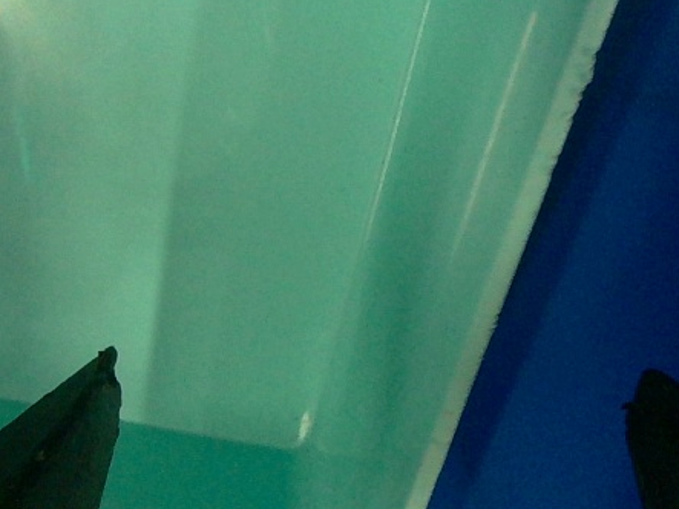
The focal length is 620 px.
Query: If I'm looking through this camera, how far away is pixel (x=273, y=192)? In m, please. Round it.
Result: It's roughly 0.18 m from the lens.
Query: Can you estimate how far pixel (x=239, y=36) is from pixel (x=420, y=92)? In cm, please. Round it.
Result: About 5 cm, straight-line.
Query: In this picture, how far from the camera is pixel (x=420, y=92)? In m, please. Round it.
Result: Depth: 0.16 m.
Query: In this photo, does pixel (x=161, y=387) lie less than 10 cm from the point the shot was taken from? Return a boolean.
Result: false
